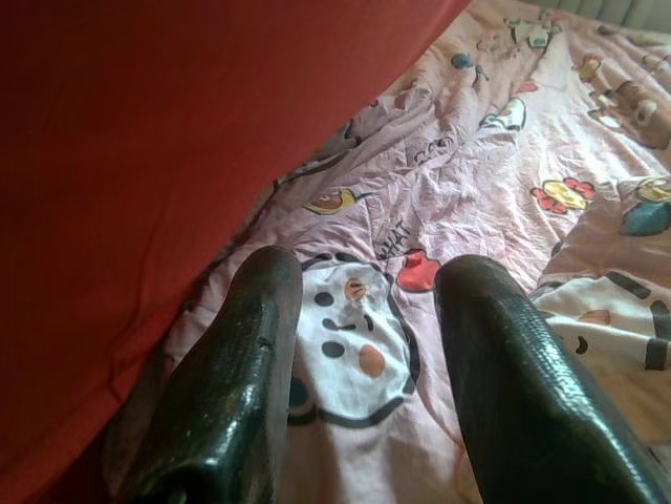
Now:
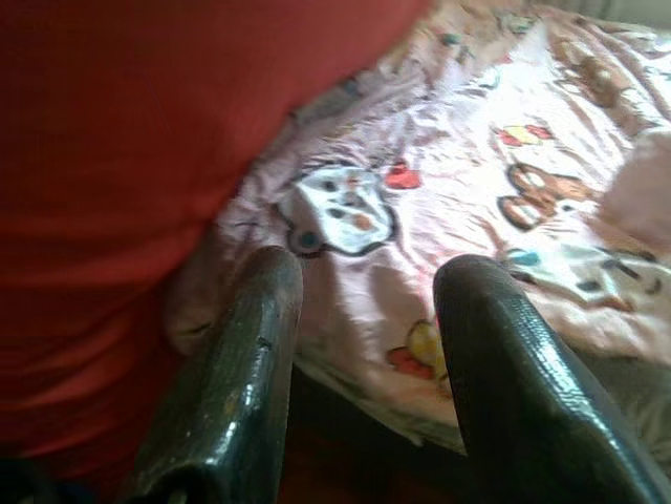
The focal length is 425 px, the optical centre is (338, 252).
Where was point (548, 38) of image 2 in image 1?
[571, 52]
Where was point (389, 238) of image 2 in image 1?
[410, 386]
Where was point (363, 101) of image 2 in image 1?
[363, 149]
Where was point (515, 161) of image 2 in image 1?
[560, 237]
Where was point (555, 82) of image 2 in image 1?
[589, 114]
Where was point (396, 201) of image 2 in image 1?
[416, 314]
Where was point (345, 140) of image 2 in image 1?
[342, 218]
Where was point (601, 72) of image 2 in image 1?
[645, 102]
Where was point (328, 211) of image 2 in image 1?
[323, 347]
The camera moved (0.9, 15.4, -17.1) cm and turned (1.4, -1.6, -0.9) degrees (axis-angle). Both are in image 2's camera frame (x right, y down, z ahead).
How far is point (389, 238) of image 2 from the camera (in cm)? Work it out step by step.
Same point in image 1: (410, 386)
Lens distortion: small
Without the rotation = (410, 386) rotated by (-1.4, 1.6, 0.9) degrees = (421, 399)
Parallax in y = 399 - 238 = 161 px
Pixels from centre = 399 - 252 = 147 px
Depth = (focal length · move down - pixels from centre · move ahead) / parallax = (425 · 15.4 - 147 · (-17.1)) / 161 = (6545 - (-2513.7)) / 161 = 9058.7 / 161 = 56.3 cm
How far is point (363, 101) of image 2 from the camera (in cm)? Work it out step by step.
Same point in image 1: (363, 149)
Lens distortion: small
Without the rotation = (363, 149) rotated by (-1.4, 1.6, 0.9) degrees = (376, 160)
Parallax in y = 160 - 101 = 59 px
Pixels from centre = 160 - 252 = -92 px
Depth = (focal length · move down - pixels from centre · move ahead) / parallax = (425 · 15.4 - (-92) · (-17.1)) / 59 = (6545 - 1573.2) / 59 = 4971.8 / 59 = 84.3 cm
